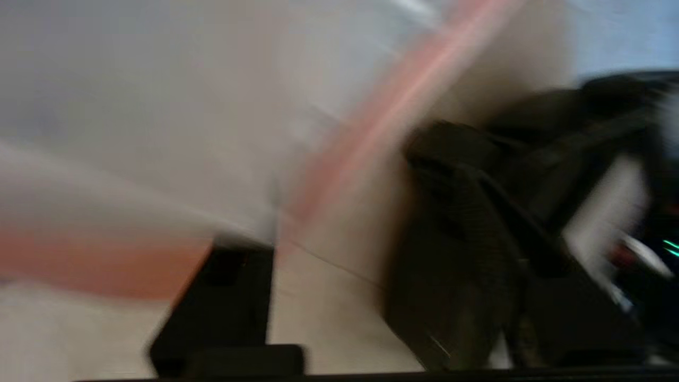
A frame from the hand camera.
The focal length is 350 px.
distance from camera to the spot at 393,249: 507 millimeters.
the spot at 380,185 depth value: 475 millimeters.
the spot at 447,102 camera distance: 548 millimeters.
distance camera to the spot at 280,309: 449 millimeters.
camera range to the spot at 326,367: 513 millimeters.
